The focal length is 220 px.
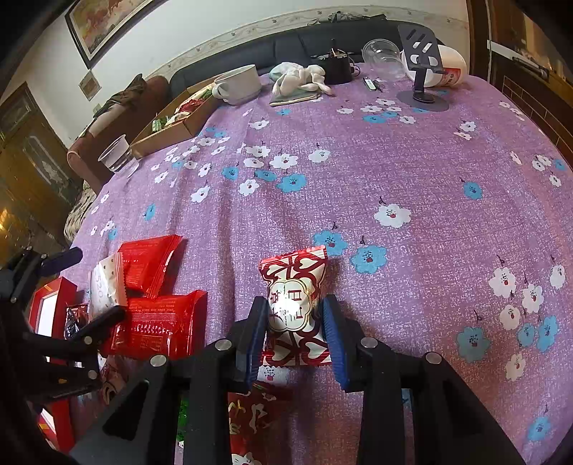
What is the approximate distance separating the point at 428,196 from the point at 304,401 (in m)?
0.167

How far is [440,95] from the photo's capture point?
228mm

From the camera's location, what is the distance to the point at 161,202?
229 mm

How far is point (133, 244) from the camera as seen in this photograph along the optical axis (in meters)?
0.187

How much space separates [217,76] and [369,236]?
605 millimetres

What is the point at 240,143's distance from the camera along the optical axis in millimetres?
247

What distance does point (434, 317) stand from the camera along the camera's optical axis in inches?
4.09

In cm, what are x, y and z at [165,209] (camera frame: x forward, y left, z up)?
(21.8, 14.3, 4.1)

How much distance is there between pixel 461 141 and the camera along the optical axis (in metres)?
0.168

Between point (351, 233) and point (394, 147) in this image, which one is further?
point (394, 147)

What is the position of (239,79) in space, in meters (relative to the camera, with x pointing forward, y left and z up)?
(0.303, 0.095, 0.299)

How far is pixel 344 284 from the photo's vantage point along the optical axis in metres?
0.131

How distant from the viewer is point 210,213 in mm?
192

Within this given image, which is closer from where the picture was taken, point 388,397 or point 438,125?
point 388,397

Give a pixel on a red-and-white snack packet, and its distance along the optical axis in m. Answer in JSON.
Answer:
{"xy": [293, 303], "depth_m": 0.109}

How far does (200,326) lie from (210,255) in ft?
0.189

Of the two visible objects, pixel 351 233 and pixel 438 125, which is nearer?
pixel 351 233

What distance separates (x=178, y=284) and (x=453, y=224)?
0.717 feet
